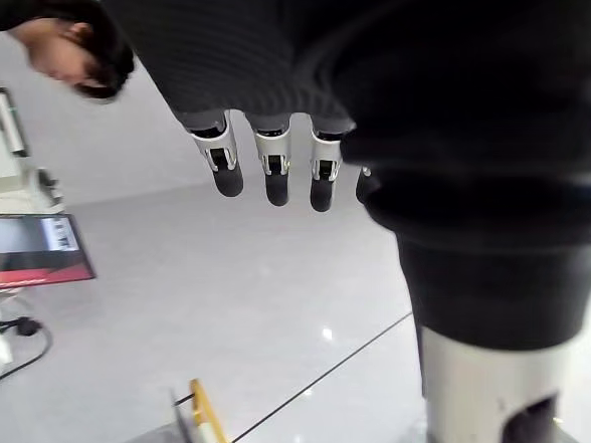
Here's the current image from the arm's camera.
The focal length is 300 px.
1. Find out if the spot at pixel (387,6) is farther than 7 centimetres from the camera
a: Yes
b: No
b
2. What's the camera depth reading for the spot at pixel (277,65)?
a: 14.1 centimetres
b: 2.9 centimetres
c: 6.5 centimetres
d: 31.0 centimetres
c
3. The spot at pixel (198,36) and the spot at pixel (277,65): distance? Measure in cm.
1.6 centimetres.
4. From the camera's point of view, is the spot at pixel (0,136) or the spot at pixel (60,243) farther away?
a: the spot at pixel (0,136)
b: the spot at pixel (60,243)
a
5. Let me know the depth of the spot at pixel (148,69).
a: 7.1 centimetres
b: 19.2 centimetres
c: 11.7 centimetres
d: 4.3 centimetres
a
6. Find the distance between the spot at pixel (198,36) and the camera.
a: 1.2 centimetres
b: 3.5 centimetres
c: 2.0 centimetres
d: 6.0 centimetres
d
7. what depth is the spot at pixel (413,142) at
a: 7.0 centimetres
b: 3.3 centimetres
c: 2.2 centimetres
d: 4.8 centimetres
d
